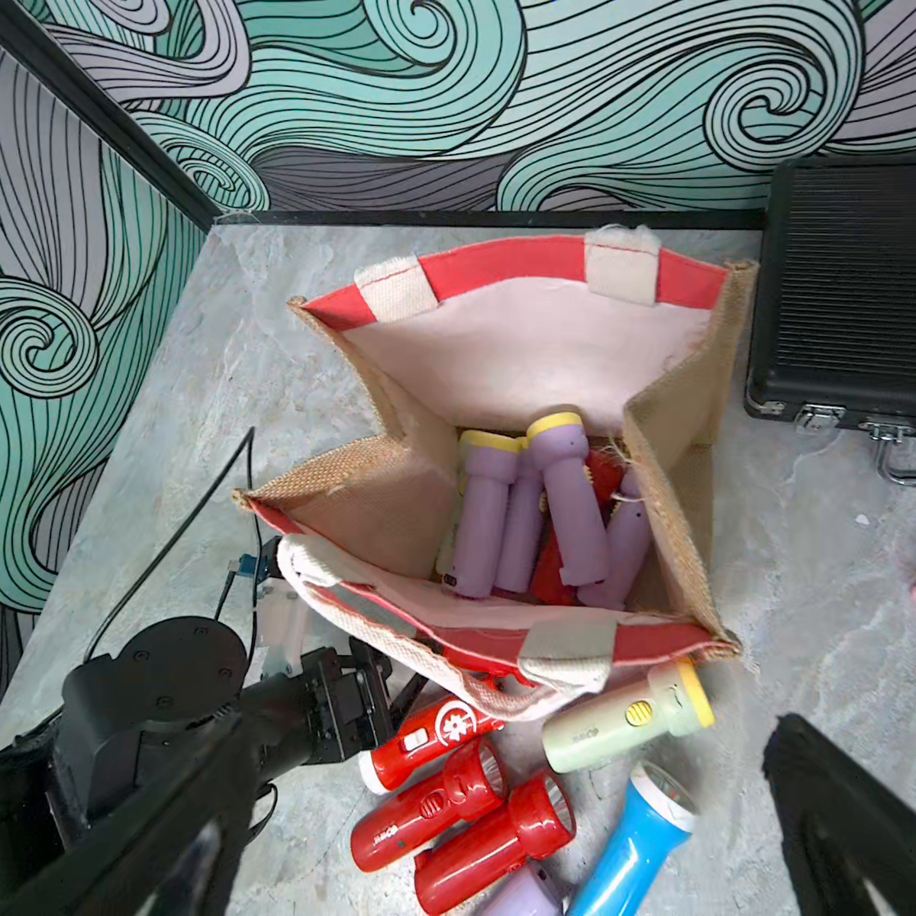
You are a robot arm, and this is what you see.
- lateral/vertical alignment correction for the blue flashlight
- Needs 103 millimeters right and 267 millimeters down to point at the blue flashlight.
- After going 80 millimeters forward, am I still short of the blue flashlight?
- Yep.
